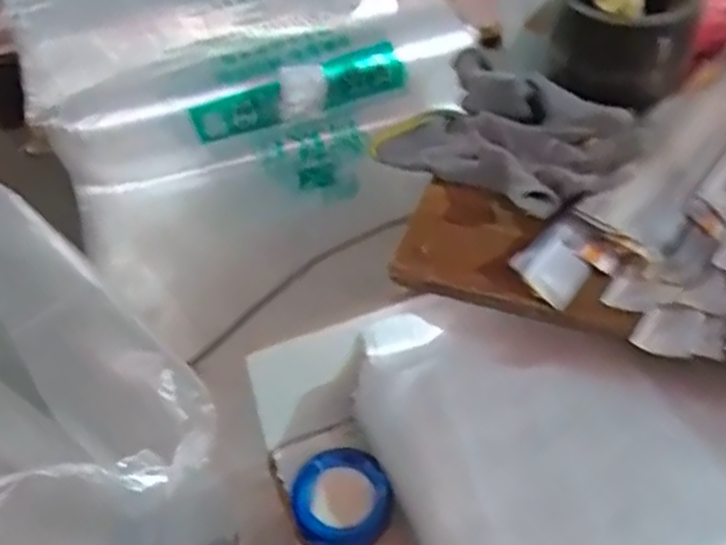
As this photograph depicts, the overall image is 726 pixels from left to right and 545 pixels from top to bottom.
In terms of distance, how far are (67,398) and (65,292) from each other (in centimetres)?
6.1

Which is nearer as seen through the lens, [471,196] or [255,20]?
[471,196]

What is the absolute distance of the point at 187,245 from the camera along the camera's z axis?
3.373 ft

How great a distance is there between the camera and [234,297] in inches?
39.48

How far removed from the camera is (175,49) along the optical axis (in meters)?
1.001

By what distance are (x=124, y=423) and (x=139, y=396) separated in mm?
17

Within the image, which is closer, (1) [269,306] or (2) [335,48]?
(1) [269,306]

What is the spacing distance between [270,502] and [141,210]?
0.485 m

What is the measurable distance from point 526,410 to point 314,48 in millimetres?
663

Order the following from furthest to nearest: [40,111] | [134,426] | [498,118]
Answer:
[40,111] → [498,118] → [134,426]

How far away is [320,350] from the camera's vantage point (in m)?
0.525

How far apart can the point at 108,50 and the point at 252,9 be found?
19.8 centimetres

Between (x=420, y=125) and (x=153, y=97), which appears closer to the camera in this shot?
(x=420, y=125)

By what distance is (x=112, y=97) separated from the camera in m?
0.943

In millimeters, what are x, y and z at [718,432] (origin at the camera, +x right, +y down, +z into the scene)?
(212, 95, 464)

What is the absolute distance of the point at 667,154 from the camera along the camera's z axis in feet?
1.641

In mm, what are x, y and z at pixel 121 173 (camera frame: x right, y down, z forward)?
(-304, -124, 985)

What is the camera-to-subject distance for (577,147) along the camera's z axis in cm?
51.7

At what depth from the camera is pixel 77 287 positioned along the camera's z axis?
450 millimetres

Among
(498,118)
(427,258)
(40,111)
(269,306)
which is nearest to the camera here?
(427,258)

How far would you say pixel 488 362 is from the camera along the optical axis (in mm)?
497

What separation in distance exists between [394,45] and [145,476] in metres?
0.828

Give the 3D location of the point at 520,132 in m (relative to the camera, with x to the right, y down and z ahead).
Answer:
(0.107, -0.095, 0.532)
